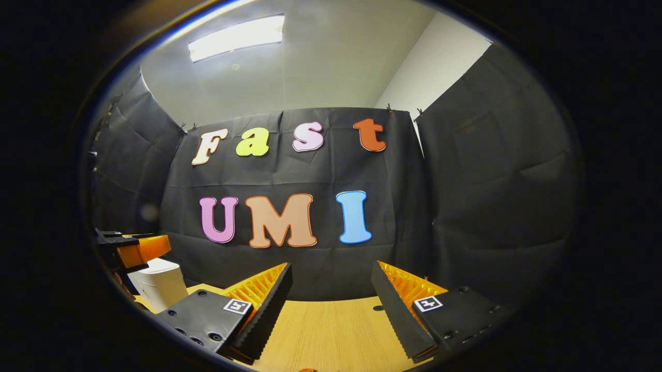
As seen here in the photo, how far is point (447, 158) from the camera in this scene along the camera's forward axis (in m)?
0.736

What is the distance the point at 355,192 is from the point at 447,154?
0.581 meters

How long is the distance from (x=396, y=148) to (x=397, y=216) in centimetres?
47.6

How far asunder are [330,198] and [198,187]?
0.865 meters

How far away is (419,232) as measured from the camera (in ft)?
2.624

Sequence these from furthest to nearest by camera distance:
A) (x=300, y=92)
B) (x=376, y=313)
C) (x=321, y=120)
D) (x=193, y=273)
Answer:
(x=300, y=92)
(x=321, y=120)
(x=193, y=273)
(x=376, y=313)

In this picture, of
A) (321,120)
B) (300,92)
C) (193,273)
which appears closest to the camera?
(193,273)

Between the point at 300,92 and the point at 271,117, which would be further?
the point at 300,92

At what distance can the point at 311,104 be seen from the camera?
7.580 ft

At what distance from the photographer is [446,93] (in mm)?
637

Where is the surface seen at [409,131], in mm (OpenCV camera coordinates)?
(571, -555, 991)

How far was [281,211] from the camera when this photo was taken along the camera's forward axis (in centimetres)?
84.0

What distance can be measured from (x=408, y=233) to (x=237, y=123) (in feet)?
4.814

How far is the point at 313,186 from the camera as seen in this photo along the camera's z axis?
2.865 ft

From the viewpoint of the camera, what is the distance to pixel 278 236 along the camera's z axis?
0.806m

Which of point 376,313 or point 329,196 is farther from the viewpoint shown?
point 329,196

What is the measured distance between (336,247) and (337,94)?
2.485m

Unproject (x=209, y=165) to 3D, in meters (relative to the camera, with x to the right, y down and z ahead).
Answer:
(-0.806, -0.289, 0.943)

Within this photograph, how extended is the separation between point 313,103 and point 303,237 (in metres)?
2.475

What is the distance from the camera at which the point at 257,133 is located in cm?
102.3

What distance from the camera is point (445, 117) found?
70.7 centimetres

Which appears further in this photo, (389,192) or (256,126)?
(256,126)

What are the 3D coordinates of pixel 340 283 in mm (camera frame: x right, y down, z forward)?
(68, 453, 744)
